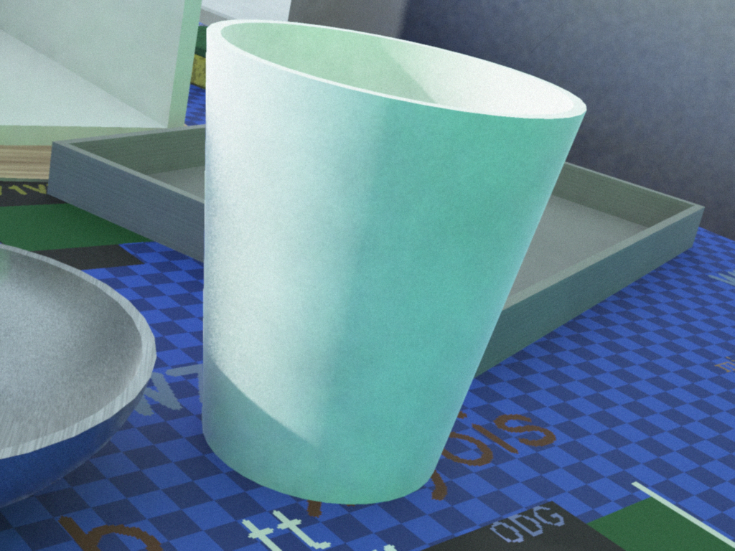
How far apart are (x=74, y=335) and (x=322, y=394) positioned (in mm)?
70

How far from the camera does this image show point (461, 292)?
233mm

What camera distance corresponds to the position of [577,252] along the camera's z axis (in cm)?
47.8

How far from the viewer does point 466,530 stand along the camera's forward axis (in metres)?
0.254

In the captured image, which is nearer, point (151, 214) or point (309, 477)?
point (309, 477)

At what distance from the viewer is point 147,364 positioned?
0.763 ft

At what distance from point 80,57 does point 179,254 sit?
9.14 inches

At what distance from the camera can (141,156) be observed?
1.479ft

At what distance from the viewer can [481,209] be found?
22.3 cm

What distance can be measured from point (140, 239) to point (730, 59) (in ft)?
1.502

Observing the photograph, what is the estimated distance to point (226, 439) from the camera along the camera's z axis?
0.257 meters

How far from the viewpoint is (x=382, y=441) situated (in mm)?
247

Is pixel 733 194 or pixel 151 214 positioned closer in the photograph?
pixel 151 214

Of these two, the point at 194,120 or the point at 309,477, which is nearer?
the point at 309,477

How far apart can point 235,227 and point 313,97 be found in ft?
0.128

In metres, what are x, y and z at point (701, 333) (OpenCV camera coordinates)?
(0.130, 0.023, 0.419)

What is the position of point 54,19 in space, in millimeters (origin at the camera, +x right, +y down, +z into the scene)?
(-172, -142, 593)
